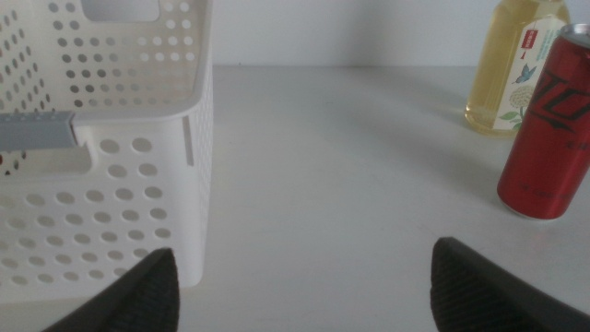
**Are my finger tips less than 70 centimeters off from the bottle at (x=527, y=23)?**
Yes

